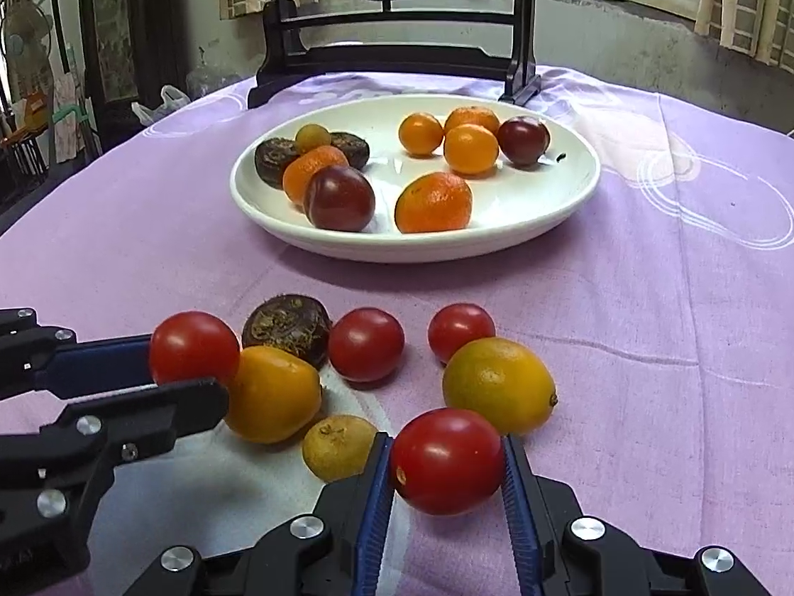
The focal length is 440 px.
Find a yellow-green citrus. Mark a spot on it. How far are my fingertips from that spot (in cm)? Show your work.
Where the fingertips would meet: at (452, 456), depth ≈ 12.9 cm
Yellow-green citrus: at (499, 383), depth ≈ 14.9 cm
Forward = object depth - fingertip depth = 14.9 - 12.9 = 2.0 cm
Right of the fingertips ≈ 1.7 cm
Down from the fingertips ≈ -2.0 cm
Total distance = √(forward² + right² + down²) = √(2.0² + 1.7² + (-2.0)²) = 3.3 cm
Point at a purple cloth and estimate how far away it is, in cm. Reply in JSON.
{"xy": [765, 385], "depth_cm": 17.5}
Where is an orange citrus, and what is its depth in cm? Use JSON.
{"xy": [273, 393], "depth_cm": 14.8}
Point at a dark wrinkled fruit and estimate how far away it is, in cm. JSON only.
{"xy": [287, 325], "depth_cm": 18.0}
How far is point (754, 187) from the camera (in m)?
0.307
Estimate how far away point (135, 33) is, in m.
0.926
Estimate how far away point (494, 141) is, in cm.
28.3
